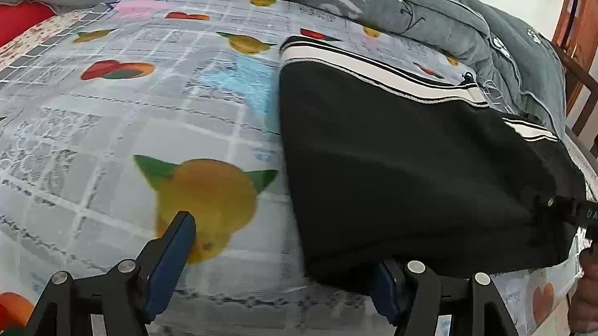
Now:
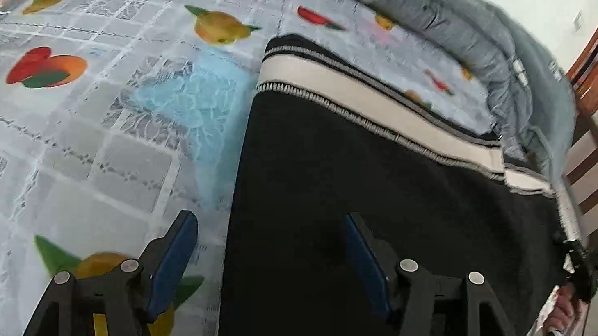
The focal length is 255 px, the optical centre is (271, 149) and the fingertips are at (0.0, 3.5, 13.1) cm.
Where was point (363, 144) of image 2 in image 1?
[358, 88]
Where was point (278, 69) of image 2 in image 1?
[293, 53]
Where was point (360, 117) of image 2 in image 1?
[353, 72]
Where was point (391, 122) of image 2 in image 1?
[377, 77]
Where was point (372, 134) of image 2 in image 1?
[362, 82]
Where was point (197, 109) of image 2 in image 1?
[248, 85]
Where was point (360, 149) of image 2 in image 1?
[357, 92]
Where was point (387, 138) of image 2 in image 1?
[373, 85]
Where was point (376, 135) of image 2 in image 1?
[365, 83]
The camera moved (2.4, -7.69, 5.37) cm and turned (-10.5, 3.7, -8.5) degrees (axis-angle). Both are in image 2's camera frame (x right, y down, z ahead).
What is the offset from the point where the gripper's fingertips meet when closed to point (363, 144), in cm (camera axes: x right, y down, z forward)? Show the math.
Match in image 1: (358, 88)
Lens distortion: small
Without the rotation = (358, 88) rotated by (10.5, -3.7, 8.5) degrees = (356, 51)
Disparity in y = 51 − 144 = -93 px
Pixels from centre = 51 − 149 = -98 px
Depth = (focal length × move down − pixels from centre × move ahead) / disparity = (255 × (-7.69) − (-98) × 5.37) / (-93) = (-1960.95 − (-526.26)) / (-93) = -1434.69 / (-93) = 15.4 cm
Right of the camera ≈ 5.8 cm
Down from the camera ≈ -0.4 cm
Offset = (right, down, depth) − fingertips = (5.8, -0.4, 15.4) − (0.0, 3.5, 13.1) = (5.8, -3.9, 2.3) cm
Between the fingers? no
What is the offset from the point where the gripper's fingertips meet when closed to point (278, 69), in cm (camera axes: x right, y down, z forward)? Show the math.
Match in image 1: (293, 53)
Lens distortion: small
Without the rotation = (293, 53) rotated by (10.5, -3.7, 8.5) degrees = (297, 0)
Disparity in y = 0 − 69 = -69 px
Pixels from centre = 0 − 149 = -149 px
Depth = (focal length × move down − pixels from centre × move ahead) / disparity = (255 × (-7.69) − (-149) × 5.37) / (-69) = (-1960.95 − (-800.13)) / (-69) = -1160.82 / (-69) = 16.8 cm
Right of the camera ≈ 0.5 cm
Down from the camera ≈ -5.5 cm
Offset = (right, down, depth) − fingertips = (0.5, -5.5, 16.8) − (0.0, 3.5, 13.1) = (0.5, -9.0, 3.7) cm
Between the fingers? no
